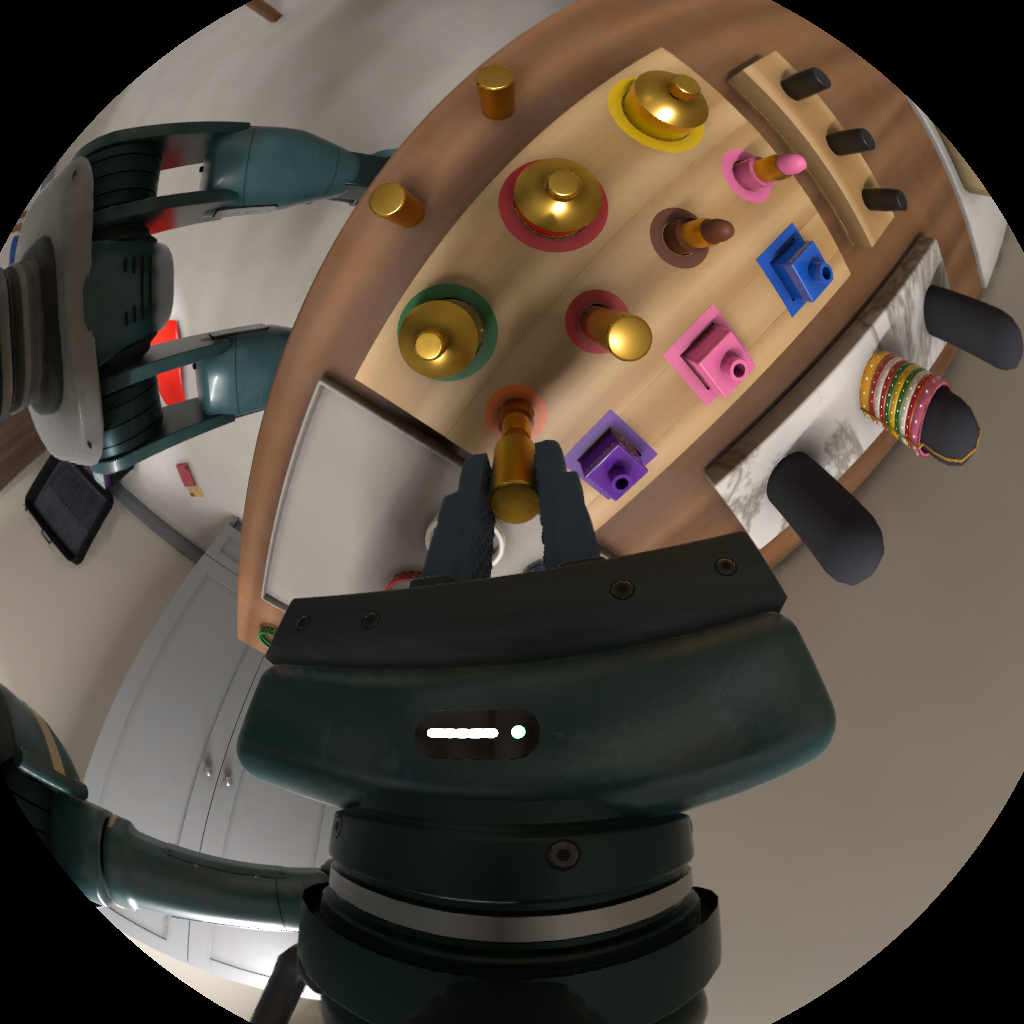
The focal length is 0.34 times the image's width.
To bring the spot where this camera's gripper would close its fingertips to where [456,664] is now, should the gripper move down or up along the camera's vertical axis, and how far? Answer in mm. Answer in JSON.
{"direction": "down", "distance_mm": 46}

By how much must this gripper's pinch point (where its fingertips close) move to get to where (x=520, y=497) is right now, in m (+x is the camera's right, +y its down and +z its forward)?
(0.002, 0.015, -0.024)

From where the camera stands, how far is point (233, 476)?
1150 mm

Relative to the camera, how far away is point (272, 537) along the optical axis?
0.28 meters

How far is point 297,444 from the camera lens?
227mm

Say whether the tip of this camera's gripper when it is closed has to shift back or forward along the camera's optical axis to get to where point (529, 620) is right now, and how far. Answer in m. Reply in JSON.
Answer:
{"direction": "back", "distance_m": 0.093}

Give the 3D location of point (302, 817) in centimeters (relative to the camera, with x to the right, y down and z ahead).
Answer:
(-69.8, 101.8, 67.5)

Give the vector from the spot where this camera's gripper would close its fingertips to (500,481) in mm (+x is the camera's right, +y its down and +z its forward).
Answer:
(-6, 9, -26)

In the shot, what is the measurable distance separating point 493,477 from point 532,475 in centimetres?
1.5

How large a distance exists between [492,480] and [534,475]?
0.02m

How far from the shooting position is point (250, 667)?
0.93 metres

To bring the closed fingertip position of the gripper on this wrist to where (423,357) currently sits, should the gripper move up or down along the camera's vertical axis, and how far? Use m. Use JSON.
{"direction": "up", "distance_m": 0.050}

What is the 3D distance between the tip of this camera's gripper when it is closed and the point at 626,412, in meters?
0.10

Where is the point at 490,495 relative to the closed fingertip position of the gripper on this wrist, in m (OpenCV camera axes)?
(-0.009, 0.014, -0.024)

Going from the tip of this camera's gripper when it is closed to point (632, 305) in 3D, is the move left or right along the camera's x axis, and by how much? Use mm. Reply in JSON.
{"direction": "right", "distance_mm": 66}

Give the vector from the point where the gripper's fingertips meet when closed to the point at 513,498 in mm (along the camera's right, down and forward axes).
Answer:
(-1, 15, -24)

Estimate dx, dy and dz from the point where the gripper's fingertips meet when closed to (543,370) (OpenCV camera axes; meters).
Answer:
(0.017, -0.061, 0.035)

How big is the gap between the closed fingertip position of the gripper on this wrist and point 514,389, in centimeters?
6.6

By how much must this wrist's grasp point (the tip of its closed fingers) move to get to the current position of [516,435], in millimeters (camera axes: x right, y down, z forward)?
(1, -15, 3)

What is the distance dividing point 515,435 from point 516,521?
0.04 m
